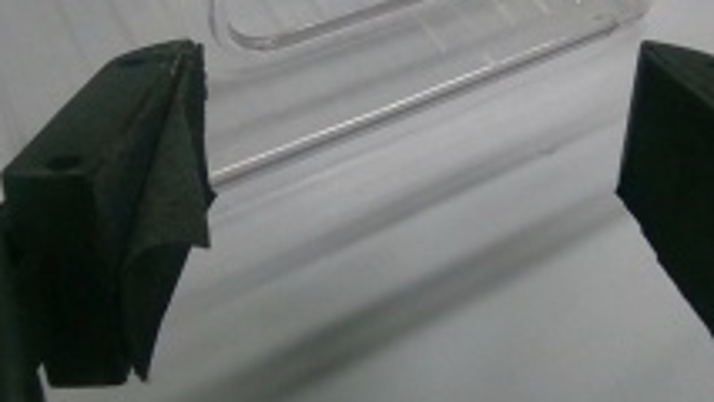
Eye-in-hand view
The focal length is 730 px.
### Work out which of point (x=326, y=45) and point (x=41, y=273) is closer to the camera.
a: point (x=41, y=273) b: point (x=326, y=45)
a

### Estimate how far point (x=41, y=273) lies from point (x=568, y=11) in the physical scene.
a: 465 millimetres b: 214 millimetres c: 316 millimetres d: 146 millimetres
d

### Tell me the distance from the camera to point (x=142, y=122).
a: 83 millimetres b: 52 millimetres c: 132 millimetres d: 212 millimetres
a

